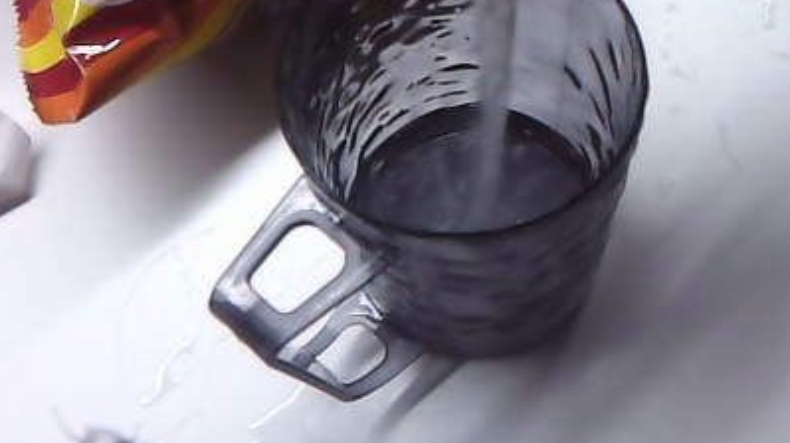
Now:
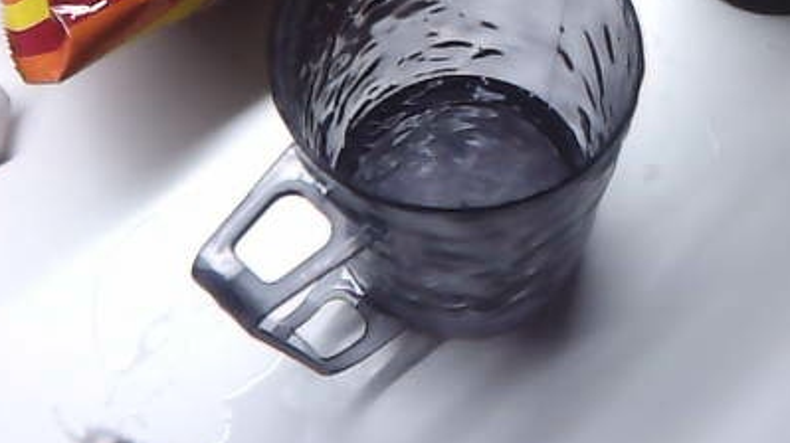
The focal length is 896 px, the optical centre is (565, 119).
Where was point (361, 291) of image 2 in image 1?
[379, 316]
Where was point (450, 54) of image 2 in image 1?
[458, 77]
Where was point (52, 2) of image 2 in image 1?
[67, 44]
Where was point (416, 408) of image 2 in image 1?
[438, 430]
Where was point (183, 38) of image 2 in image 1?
[197, 72]
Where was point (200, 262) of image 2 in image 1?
[217, 294]
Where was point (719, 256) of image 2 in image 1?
[736, 267]
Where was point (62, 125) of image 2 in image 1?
[82, 161]
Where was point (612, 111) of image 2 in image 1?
[620, 127]
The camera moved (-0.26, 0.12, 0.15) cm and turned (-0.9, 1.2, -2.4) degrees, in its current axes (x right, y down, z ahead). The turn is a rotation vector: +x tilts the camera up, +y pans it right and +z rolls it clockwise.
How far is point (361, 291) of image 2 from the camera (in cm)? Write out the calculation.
In image 1: (379, 316)
Lens distortion: small
Without the rotation = (379, 316) rotated by (0.9, -1.2, 2.4) degrees = (352, 294)
Disparity in x = 352 − 361 = -9 px, too small to triangulate
Estimated depth ≈ 24.4 cm
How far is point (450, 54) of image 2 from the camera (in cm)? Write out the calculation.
In image 1: (458, 77)
Lens distortion: small
Without the rotation = (458, 77) rotated by (0.9, -1.2, 2.4) degrees = (441, 58)
Disparity in x = 441 − 450 = -9 px, too small to triangulate
Estimated depth ≈ 24.4 cm
